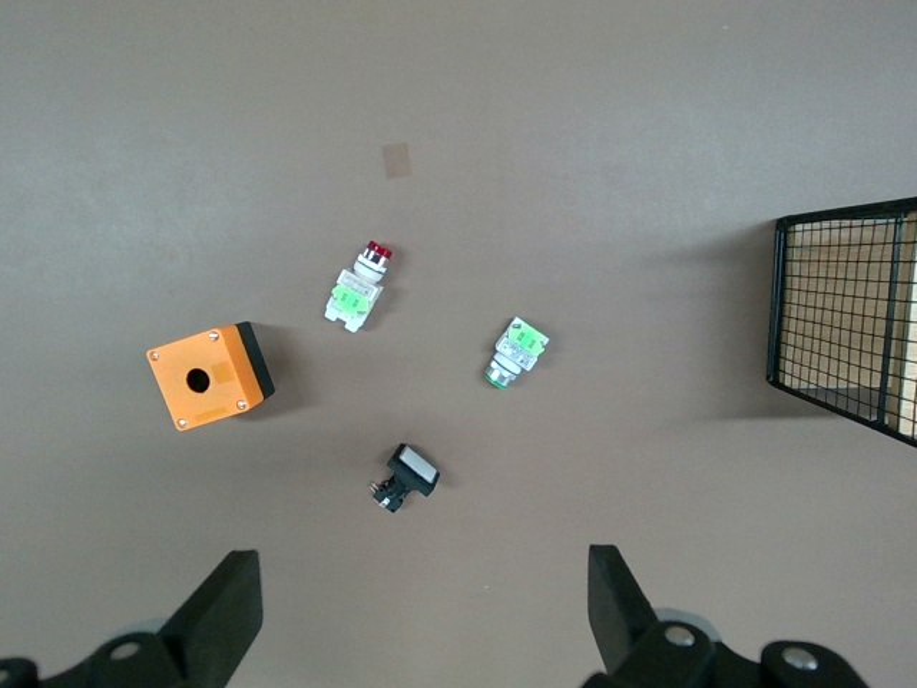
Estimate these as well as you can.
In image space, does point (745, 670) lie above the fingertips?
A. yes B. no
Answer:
B
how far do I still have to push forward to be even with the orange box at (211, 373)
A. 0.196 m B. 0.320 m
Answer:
B
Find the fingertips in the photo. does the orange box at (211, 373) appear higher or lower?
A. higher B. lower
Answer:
A
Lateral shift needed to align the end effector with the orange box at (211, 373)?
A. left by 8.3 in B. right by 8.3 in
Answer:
A
